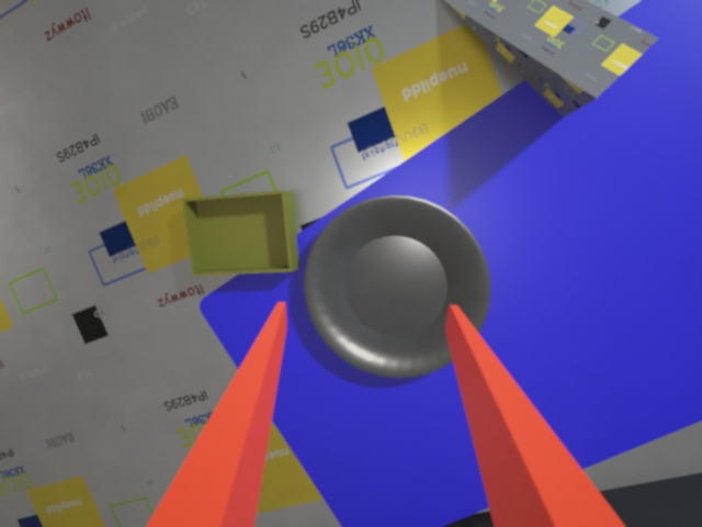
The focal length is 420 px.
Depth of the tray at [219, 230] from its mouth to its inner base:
0.02 m
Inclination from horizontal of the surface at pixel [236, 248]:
0°
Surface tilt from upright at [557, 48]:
63°
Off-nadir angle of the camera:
15°
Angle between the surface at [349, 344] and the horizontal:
15°
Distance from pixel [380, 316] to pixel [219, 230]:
0.18 m
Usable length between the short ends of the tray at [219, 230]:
0.10 m
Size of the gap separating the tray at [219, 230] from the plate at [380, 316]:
0.01 m
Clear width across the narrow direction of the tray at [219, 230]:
0.07 m
